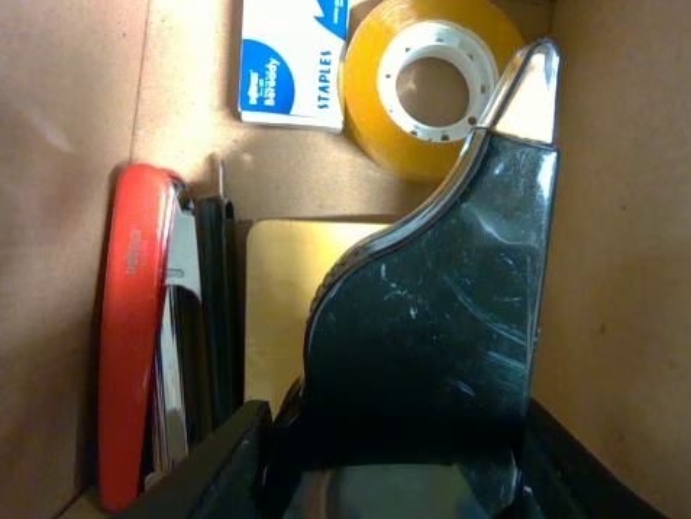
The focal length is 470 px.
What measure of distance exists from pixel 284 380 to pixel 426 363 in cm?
8.3

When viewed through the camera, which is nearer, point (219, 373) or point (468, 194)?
point (468, 194)

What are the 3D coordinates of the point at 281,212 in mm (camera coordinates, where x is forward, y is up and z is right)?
(154, 15, -20)

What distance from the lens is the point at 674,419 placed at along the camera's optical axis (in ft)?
0.236

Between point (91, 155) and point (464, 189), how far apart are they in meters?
0.112

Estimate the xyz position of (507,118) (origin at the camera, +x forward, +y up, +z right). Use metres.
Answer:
(0.067, 0.021, 0.024)

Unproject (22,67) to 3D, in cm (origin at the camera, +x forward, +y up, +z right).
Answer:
(10.8, 4.2, -7.0)

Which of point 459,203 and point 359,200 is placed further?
point 359,200

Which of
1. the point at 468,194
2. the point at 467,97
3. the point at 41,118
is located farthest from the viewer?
the point at 467,97

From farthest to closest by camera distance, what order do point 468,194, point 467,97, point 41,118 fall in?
point 467,97 > point 41,118 > point 468,194

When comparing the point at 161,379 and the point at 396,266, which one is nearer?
the point at 396,266

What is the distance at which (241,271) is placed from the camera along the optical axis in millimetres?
151

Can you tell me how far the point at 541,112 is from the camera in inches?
2.62

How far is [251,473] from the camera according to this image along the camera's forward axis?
0.066 metres

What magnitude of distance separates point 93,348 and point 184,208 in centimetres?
5.3

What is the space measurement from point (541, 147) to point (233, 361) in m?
0.113

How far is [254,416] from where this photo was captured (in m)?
0.079

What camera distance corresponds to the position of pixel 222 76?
152mm

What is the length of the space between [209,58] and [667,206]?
13.5 centimetres

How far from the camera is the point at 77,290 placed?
14.0 cm

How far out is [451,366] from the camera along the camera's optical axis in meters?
0.073

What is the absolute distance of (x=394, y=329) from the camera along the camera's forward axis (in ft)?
0.240

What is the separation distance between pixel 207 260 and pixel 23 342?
4.8 centimetres
